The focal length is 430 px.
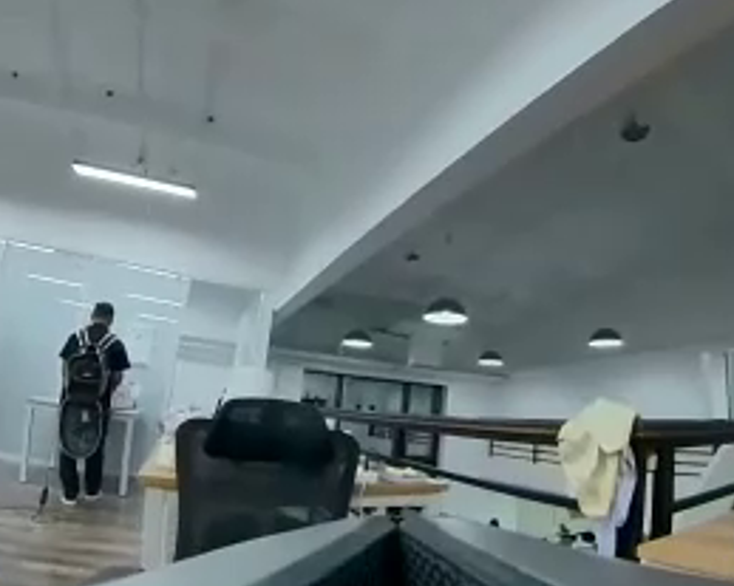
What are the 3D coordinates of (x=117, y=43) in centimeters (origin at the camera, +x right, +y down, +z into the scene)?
(-218.8, -216.5, 318.6)

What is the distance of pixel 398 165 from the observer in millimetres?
2646

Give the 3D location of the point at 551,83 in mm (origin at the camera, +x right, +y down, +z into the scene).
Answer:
(668, -784, 1405)

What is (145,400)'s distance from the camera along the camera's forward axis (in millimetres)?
4458

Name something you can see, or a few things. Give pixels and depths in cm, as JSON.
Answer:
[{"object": "chair", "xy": [262, 462], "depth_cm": 111.7}]

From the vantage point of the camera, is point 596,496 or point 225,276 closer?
point 596,496

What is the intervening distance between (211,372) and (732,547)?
5.52 metres

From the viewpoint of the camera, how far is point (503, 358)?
7089mm

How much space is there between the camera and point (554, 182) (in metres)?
3.55

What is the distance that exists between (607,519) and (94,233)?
5409 millimetres

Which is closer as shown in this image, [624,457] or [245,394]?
[624,457]

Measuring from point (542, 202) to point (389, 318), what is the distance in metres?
3.79

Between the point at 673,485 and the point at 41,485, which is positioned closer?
the point at 673,485

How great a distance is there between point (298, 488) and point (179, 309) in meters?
4.27

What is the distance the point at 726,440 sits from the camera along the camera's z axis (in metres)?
1.11

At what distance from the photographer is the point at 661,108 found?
2.50 metres

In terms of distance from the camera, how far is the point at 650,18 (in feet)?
3.34

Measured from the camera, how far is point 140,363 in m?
4.51
